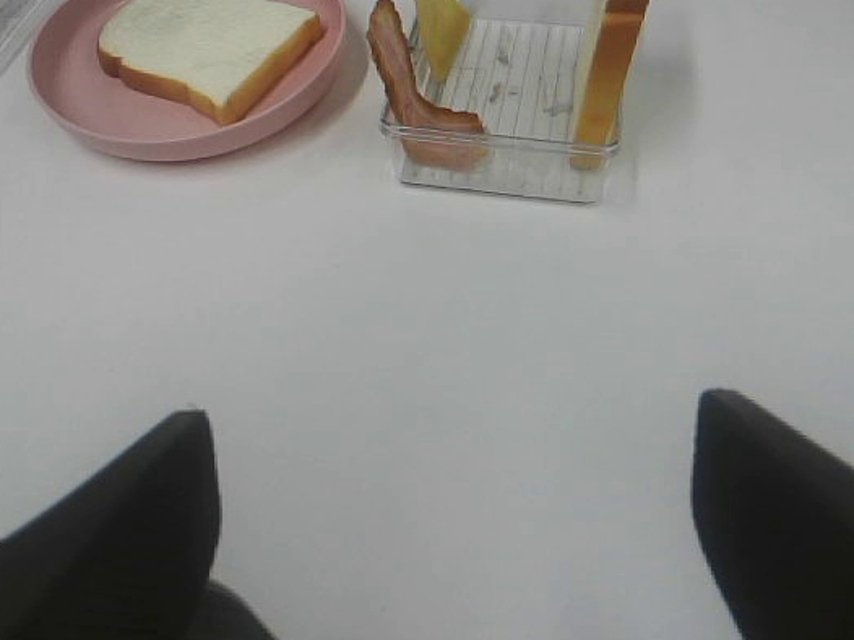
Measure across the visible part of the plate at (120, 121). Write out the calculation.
Physical size ≈ 19.9 cm
Opposite edges: (31, 54), (340, 54)
Size in pixels = 340 - 31 = 309 px
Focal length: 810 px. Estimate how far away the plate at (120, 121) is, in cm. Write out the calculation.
Depth = focal length × physical size / size in pixels = 810 × 19.9 / 309 = 52.2 cm
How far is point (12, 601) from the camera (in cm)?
7.2
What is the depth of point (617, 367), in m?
0.399
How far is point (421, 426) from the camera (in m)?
0.382
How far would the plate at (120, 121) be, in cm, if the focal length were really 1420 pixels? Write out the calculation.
Depth = focal length × physical size / size in pixels = 1420 × 19.9 / 309 = 91.4 cm
